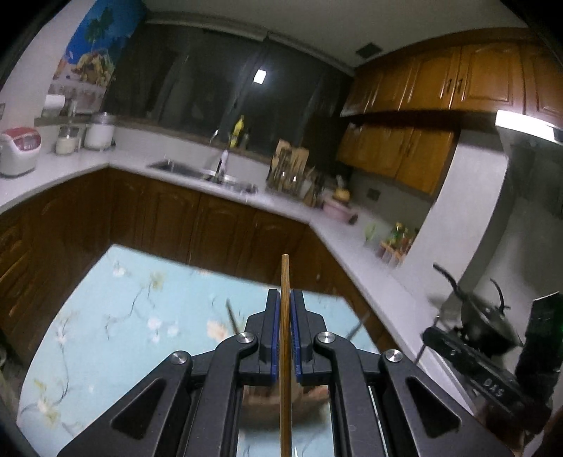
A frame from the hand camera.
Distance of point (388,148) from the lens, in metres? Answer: About 1.21 m
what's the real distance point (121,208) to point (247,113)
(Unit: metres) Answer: About 1.30 m
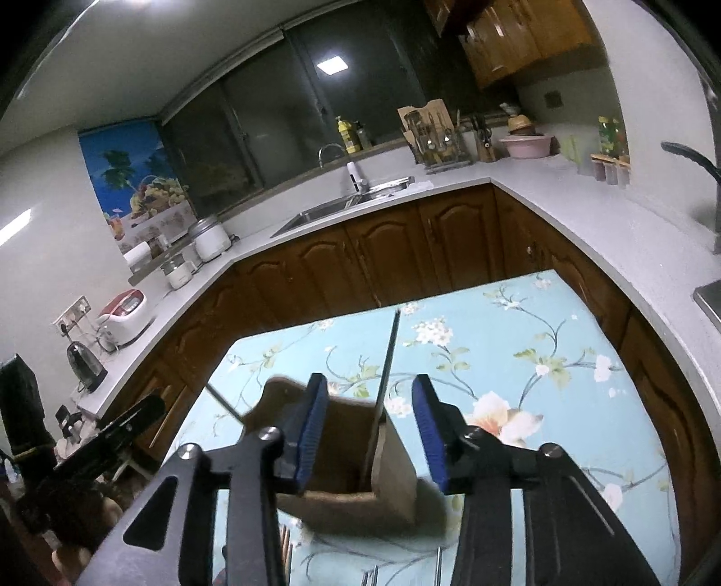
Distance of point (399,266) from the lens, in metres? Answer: About 1.35 m
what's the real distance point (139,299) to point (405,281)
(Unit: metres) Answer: About 1.35 m
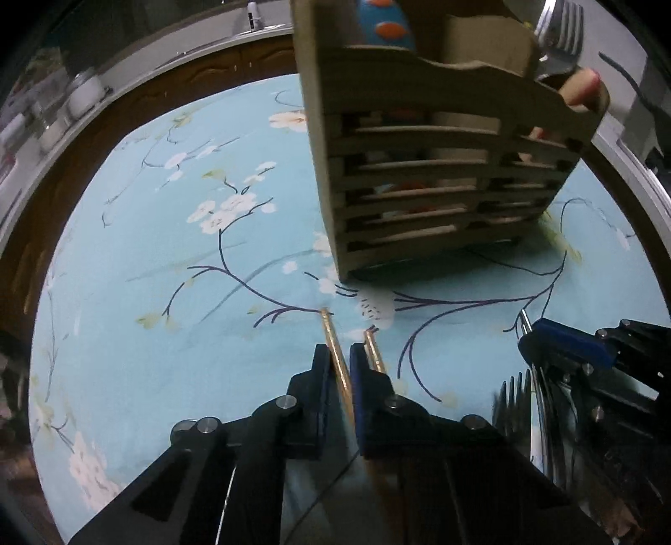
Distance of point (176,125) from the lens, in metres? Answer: About 0.26 m
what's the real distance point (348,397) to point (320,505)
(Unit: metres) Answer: About 0.06 m
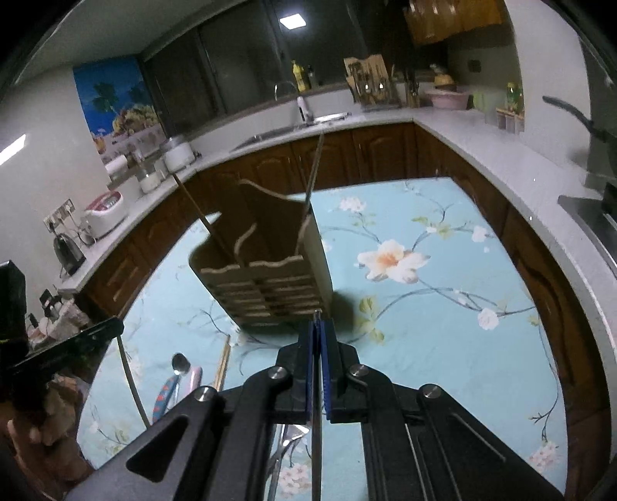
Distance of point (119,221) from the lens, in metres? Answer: About 1.02 m
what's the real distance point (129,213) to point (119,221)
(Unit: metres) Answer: About 0.15 m
